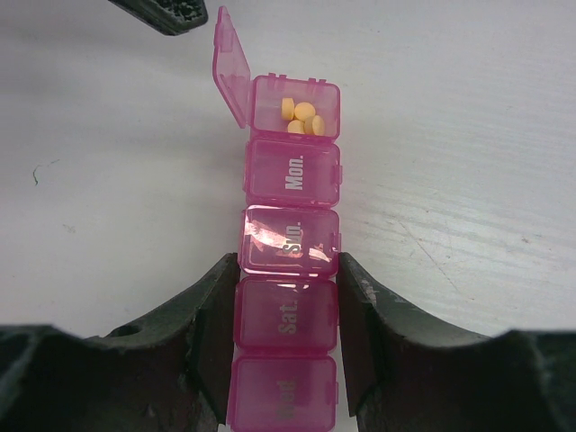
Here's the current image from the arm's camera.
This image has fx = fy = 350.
Please work out how wide the pill box at [289, 242] is.
2.6 centimeters
Camera-to-magenta-pink plastic pill-box strip range?
12.5 centimeters
How long is the pill box at [289, 242] from one end to the other?
3.9 centimeters
Camera distance of the pill box at [289, 242]?
13.4 centimeters
